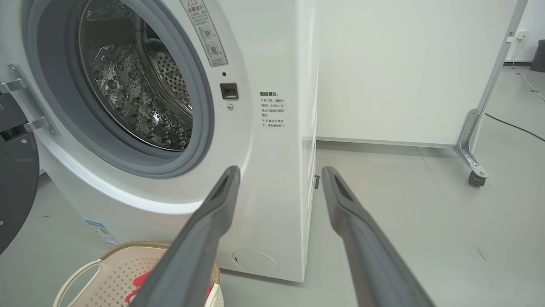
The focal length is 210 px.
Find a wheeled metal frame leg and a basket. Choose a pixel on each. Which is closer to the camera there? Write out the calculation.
Wheeled metal frame leg: pixel (479, 174), depth ≈ 67.7 cm
Basket: pixel (133, 258), depth ≈ 46.3 cm
Depths: 46.3 < 67.7
Closer: basket
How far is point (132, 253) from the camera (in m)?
0.457
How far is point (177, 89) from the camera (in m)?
0.693
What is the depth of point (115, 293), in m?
0.440
